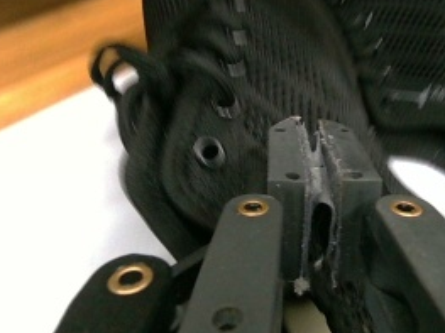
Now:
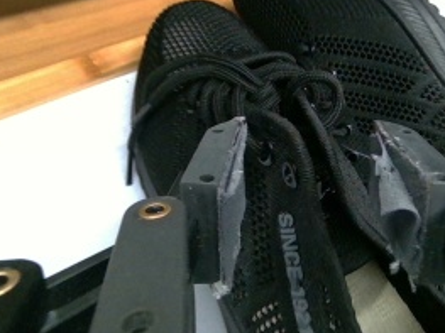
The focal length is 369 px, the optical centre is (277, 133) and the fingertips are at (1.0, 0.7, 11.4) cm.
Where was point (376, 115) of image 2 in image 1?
[414, 55]
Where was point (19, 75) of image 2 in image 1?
[55, 66]
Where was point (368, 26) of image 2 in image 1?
out of view
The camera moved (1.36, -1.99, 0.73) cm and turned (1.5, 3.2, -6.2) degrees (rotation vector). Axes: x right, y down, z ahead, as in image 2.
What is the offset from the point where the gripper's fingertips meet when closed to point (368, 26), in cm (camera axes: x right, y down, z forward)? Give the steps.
Match in image 1: out of view, so can't triangulate
Depth by eye ≈ 21.5 cm
Right of the camera = (x - centre x) · depth / focal length = (368 - 277) · 21.5 / 369 = 5.3 cm
Down from the camera = (y - centre y) · depth / focal length = (26 - 133) · 21.5 / 369 = -6.2 cm
From the fingertips = (right, down, depth) - fingertips = (5.3, -6.2, 21.5) - (1.0, 0.7, 11.4) = (4.3, -6.9, 10.1) cm
Between the fingers? no
